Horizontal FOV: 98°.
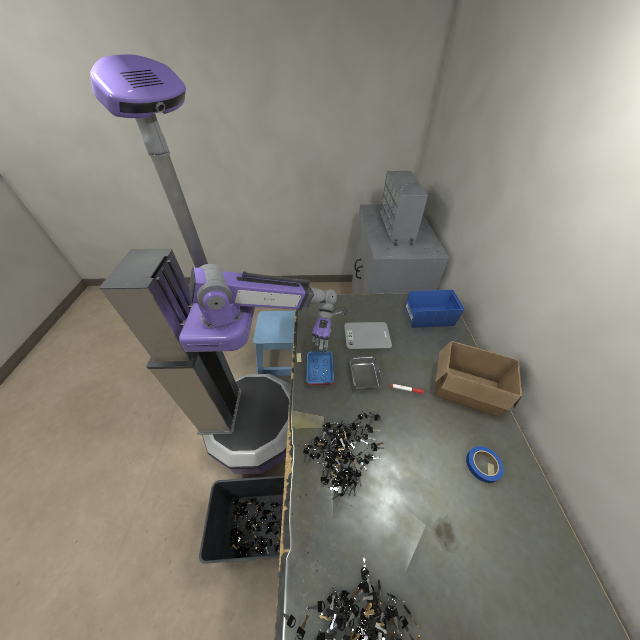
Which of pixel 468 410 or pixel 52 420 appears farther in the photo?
pixel 52 420

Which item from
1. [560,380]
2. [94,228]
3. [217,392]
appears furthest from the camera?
[94,228]

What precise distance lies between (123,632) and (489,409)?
186.5 cm

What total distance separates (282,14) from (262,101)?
1.391 ft

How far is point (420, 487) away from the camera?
0.933 metres

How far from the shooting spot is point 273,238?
2.565 m

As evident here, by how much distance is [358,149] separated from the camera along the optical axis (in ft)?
6.729

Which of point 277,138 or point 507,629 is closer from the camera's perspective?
point 507,629

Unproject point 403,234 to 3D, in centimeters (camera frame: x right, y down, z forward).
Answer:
(52.3, -53.5, 173.3)

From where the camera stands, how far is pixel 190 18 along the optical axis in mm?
1564

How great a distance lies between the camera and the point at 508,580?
0.774m

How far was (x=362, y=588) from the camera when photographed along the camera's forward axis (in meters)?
0.757

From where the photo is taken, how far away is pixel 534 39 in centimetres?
100.7

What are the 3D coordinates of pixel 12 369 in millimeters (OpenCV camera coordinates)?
(-2426, 391, 2184)

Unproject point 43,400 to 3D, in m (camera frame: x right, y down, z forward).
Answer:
(-2.011, 0.585, 2.013)

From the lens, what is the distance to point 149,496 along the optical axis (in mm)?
1592

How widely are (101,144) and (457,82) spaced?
239.3 centimetres

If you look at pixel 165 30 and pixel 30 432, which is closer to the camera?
pixel 165 30

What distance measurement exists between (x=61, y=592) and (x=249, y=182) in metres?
2.642

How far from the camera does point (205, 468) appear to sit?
1.692m

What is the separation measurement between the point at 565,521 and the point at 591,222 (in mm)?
918

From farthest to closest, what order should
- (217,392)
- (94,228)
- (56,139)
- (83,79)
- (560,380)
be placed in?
(94,228)
(56,139)
(83,79)
(217,392)
(560,380)

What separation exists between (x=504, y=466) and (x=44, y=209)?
357.5 cm
